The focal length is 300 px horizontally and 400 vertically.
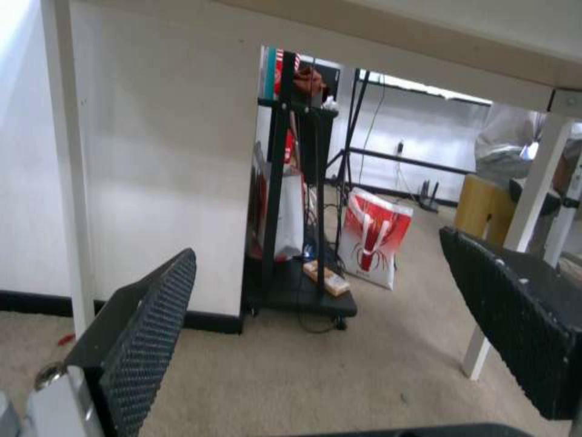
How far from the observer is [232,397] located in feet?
2.513

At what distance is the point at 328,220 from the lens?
2.035m

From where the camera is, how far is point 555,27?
27.2cm

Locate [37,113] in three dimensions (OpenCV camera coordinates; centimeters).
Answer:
(-63.9, -21.4, 73.8)

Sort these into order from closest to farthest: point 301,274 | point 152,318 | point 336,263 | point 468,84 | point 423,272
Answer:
point 152,318, point 468,84, point 301,274, point 336,263, point 423,272

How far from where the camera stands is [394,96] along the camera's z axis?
2808mm

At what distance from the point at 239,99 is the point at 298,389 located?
616 mm

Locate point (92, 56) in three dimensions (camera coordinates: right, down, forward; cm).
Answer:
(-48.6, -31.1, 71.6)

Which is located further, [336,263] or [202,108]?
[336,263]

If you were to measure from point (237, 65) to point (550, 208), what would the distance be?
5.307 ft

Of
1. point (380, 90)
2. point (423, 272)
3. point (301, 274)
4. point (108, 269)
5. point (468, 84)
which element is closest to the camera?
point (468, 84)

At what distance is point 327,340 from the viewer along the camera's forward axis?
40.28 inches

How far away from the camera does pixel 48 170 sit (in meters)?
0.777

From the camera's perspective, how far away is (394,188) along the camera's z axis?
302.0 centimetres

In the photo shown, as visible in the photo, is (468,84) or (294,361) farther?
(294,361)

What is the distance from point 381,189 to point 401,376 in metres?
2.240

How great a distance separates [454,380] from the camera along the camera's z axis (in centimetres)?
97.8

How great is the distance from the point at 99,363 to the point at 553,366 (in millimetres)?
103

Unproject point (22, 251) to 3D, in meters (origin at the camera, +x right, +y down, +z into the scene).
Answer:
(-0.758, 0.055, 0.825)

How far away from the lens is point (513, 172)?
177.7 centimetres

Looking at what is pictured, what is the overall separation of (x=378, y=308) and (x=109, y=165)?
1.055m

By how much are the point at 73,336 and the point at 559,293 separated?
1.042m

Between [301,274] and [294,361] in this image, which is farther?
[301,274]
